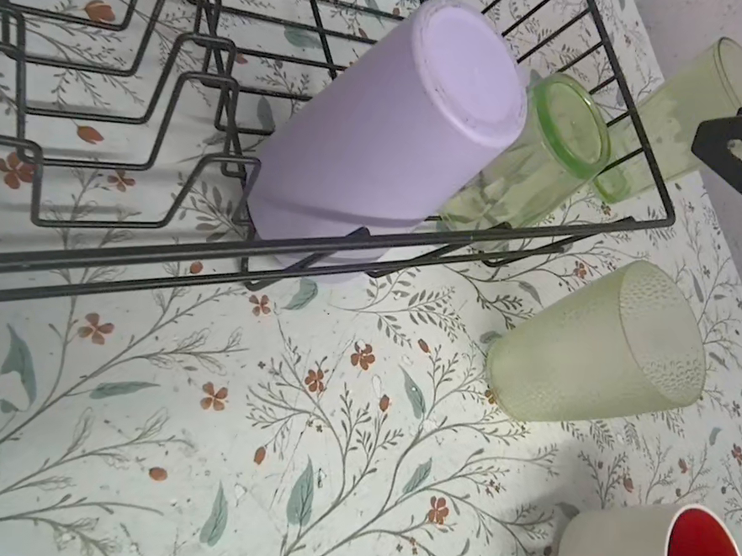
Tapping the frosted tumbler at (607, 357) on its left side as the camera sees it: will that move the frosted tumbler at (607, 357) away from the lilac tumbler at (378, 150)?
yes
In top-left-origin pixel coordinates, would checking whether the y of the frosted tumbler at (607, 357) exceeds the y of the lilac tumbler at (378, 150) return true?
yes
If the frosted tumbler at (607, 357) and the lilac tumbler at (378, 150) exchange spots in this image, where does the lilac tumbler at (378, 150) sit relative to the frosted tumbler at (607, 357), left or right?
right
